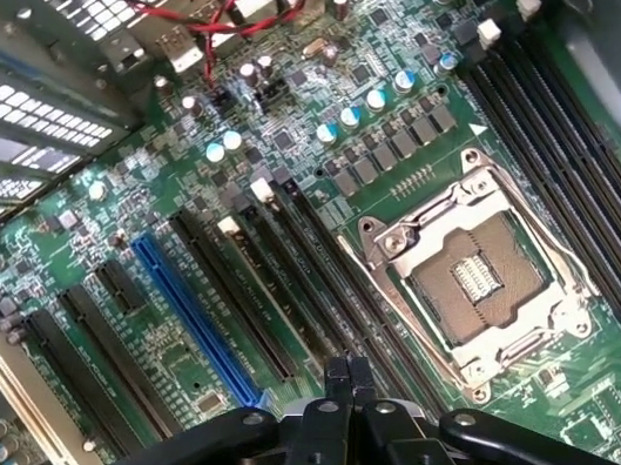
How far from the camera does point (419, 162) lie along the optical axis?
0.21m

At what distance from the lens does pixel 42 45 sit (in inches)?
5.93

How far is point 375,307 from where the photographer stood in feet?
0.68

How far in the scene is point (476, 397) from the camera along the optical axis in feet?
0.69

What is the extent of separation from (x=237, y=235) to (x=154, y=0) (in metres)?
0.10

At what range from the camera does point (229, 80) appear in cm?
20.8

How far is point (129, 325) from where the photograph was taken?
0.696 feet

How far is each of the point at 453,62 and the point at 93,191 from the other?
0.17 metres

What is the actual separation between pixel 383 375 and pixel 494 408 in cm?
5.5

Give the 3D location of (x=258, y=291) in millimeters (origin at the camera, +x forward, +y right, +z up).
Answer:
(210, -24, -27)

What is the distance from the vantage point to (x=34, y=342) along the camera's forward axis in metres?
0.20

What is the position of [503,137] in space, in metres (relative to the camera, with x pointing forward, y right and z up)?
(0.206, 0.086, 0.042)

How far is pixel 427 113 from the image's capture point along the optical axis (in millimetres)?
207

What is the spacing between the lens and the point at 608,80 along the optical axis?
201 millimetres

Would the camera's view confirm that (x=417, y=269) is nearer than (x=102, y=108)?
No

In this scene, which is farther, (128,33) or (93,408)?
(93,408)

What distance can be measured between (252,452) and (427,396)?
13.2 centimetres

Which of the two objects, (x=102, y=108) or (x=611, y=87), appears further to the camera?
(x=611, y=87)

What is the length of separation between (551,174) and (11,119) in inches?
8.33

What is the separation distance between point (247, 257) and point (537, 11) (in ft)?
0.53

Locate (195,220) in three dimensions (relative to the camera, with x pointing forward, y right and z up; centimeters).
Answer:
(20.8, -5.2, 0.5)
